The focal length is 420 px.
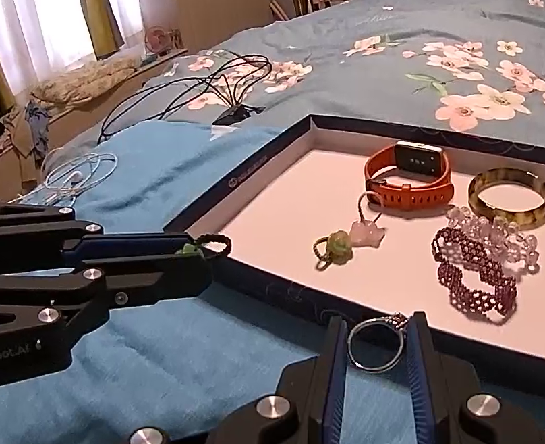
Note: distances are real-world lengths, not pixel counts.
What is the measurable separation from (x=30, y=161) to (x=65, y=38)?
852 mm

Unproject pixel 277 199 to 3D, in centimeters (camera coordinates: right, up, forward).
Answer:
(0.4, 1.8, 33.4)

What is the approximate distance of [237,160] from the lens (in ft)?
1.32

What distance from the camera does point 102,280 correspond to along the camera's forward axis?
0.454 feet

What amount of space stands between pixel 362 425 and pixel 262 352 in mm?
70

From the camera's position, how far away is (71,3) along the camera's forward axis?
6.923 ft

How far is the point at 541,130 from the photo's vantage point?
0.45 m

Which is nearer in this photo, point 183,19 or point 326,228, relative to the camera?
point 326,228

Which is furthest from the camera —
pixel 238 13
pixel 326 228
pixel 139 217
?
pixel 238 13

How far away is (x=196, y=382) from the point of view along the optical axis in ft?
0.70

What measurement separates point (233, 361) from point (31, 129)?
2124 mm

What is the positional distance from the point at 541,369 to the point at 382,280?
112mm

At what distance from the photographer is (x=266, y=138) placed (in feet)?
1.41

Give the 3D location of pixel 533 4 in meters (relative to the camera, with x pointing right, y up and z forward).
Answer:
(0.947, 0.862, 1.198)

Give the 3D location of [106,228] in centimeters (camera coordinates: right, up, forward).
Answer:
(-15.6, -0.6, 36.5)

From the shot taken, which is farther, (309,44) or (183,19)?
(183,19)

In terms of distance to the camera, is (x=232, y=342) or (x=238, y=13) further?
(x=238, y=13)

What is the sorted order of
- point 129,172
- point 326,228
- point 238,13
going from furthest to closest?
1. point 238,13
2. point 129,172
3. point 326,228

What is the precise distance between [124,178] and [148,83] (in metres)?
0.82

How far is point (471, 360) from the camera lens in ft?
0.53

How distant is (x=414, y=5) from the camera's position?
131.6 cm

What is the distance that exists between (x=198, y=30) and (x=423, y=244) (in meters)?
2.64

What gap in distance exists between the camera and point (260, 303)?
248 millimetres
